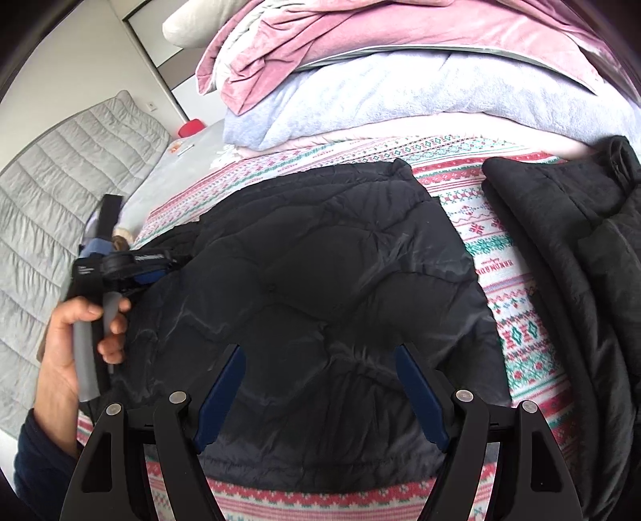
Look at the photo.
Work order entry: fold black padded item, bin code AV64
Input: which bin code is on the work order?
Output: The bin code is AV64.
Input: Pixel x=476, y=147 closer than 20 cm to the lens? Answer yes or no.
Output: no
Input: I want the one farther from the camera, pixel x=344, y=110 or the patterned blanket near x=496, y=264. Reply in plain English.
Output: My answer is pixel x=344, y=110.
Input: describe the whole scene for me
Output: A black quilted item is spread on a red, green and white patterned cloth, with another black padded item at the right. Pink and pale blue bedding is piled behind it, and a grey quilted panel stands at the left. A hand in a dark sleeve holds a gripper device on the left, while two dark jaws with blue pads reach in from the bottom.
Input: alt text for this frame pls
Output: A gripper reaches over a black quilted item lying on a patterned fabric, with folded bedding behind it.
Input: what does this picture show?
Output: It shows a black padded item laid out on a patterned cloth, with a hand holding a gripper device at the left and another gripper's jaws in the foreground.
